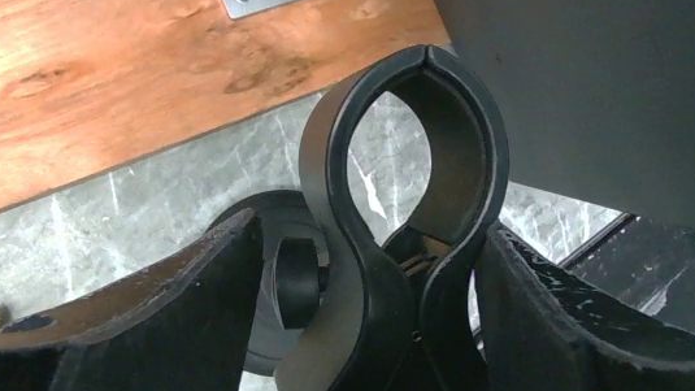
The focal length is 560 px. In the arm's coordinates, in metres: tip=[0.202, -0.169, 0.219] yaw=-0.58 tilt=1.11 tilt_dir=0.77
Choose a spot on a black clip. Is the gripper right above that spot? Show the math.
Black clip: at (382, 373)
Spot straight below the gripper: (243, 238)
Offset right in the image ≈ -0.003 m
Offset up in the image ≈ -0.035 m
Image right, in the arm's axes = (cos(yaw), sin(yaw)) = (cos(-0.58), sin(-0.58)) = (0.836, -0.548)
Image up, in the arm's axes = (-sin(yaw), cos(yaw)) = (0.548, 0.836)
Move = offset right · image right + offset up · image up = -0.003 · (0.836, -0.548) + (-0.035) · (0.548, 0.836) = (-0.022, -0.028) m
Target = tip + move = (0.202, -0.169) + (-0.022, -0.028) = (0.180, -0.197) m
Distance to move = √((-0.022)² + (-0.028)²) = 0.036 m
Lined up (within 0.02 m)? 0.036 ≥ 0.02, so no
